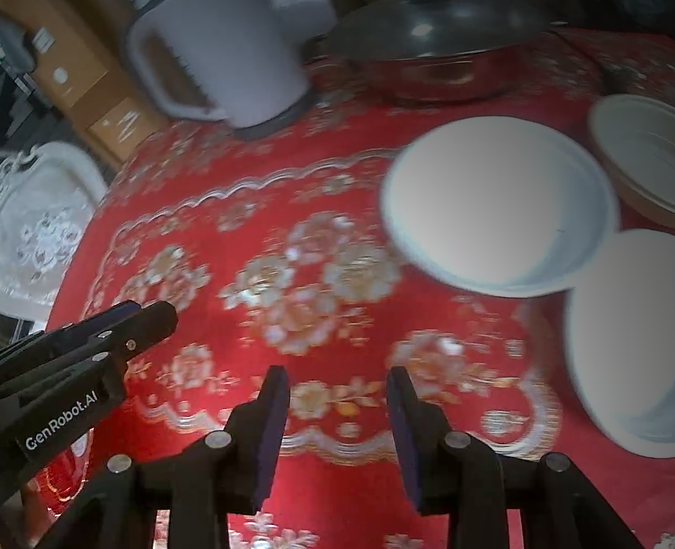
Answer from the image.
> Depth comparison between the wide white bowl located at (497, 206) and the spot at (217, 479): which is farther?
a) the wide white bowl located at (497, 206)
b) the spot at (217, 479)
a
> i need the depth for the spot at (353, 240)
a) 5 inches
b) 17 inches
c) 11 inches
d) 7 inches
c
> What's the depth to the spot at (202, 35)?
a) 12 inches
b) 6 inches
a
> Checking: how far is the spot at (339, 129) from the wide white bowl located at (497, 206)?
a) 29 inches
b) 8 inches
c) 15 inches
b
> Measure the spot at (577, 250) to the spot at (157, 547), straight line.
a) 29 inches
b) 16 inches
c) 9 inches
b
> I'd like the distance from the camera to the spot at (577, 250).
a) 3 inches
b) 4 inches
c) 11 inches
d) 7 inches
d
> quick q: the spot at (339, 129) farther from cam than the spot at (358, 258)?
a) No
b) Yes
b
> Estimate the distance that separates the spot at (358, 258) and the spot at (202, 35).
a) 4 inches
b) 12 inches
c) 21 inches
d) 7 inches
b
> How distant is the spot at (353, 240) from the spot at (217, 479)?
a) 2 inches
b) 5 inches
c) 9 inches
c
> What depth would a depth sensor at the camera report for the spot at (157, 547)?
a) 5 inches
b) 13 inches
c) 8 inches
c
